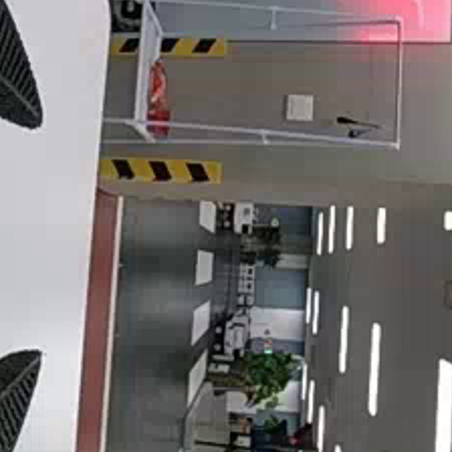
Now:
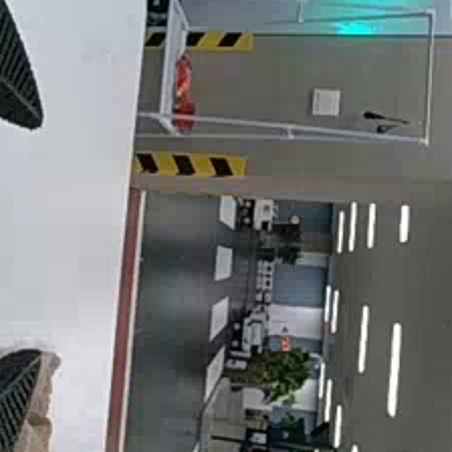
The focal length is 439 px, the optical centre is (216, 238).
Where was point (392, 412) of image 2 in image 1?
[373, 411]
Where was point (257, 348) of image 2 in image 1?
[239, 351]
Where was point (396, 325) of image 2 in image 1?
[375, 326]
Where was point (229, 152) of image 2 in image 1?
[204, 157]
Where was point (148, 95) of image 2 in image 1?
[121, 102]
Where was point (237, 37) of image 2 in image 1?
[211, 43]
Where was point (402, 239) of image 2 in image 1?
[379, 240]
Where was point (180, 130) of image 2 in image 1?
[155, 136]
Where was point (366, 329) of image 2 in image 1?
[346, 330]
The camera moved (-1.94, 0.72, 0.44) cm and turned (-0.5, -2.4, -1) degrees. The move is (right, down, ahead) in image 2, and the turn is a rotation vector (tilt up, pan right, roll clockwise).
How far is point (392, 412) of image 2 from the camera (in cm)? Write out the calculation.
Match in image 1: (373, 411)
Lens distortion: small
Corrected for the turn = (373, 411) rotated by (0.5, 2.4, 1) degrees = (390, 412)
Disparity in x = 390 - 392 = -2 px, too small to triangulate
Depth ~ 600.9 cm
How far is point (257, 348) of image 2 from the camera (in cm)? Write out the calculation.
Match in image 1: (239, 351)
Lens distortion: small
Corrected for the turn = (239, 351) rotated by (0.5, 2.4, 1) degrees = (255, 348)
Disparity in x = 255 - 257 = -2 px, too small to triangulate
Depth ~ 975.7 cm
